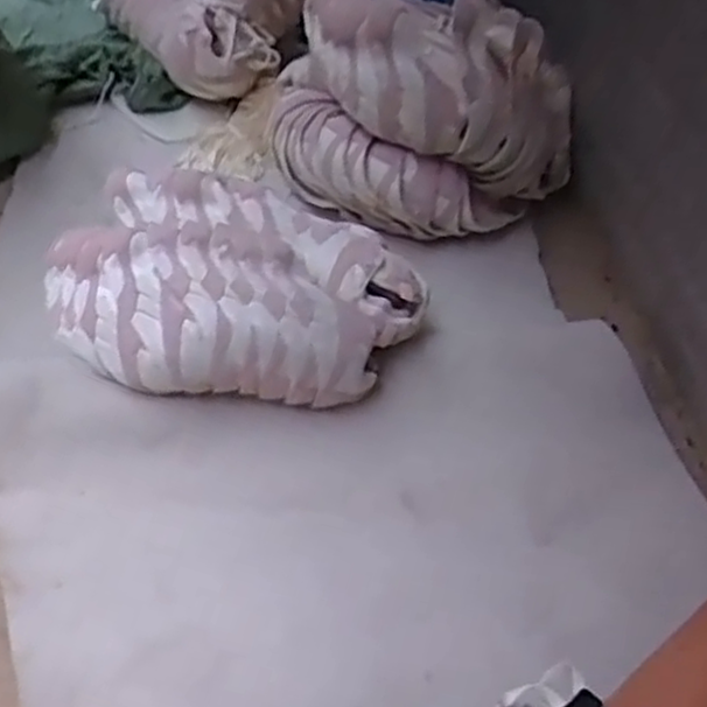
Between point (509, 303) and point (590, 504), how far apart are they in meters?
0.299

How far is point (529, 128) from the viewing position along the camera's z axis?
4.010ft

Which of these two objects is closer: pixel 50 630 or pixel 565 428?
pixel 50 630

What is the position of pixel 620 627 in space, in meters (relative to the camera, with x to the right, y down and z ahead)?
(0.284, 0.291, 0.914)

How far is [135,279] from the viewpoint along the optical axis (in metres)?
1.007

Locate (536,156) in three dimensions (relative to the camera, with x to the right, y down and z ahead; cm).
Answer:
(26.8, -28.8, 127.7)

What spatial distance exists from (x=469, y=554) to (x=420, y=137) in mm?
589

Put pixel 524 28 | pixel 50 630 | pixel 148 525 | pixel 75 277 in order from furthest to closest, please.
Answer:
1. pixel 524 28
2. pixel 75 277
3. pixel 148 525
4. pixel 50 630

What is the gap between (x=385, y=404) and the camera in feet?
3.515

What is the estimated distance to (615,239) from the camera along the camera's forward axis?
1.339 m

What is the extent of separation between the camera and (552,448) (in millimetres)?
1078

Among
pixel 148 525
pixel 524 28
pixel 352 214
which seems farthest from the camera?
pixel 352 214

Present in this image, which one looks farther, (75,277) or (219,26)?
(219,26)

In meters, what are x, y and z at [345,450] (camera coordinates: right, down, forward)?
(-0.009, 0.117, 1.043)

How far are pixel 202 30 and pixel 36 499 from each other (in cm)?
81.5

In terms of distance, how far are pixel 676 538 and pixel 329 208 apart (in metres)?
0.682

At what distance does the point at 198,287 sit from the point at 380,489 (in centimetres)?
31.6

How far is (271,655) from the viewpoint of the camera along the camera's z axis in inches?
34.13

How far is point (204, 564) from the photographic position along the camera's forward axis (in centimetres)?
93.8

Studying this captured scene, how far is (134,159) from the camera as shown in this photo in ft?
4.580

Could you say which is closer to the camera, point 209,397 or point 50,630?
point 50,630

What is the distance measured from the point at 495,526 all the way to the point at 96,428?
0.473 metres

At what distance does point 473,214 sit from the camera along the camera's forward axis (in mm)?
1299
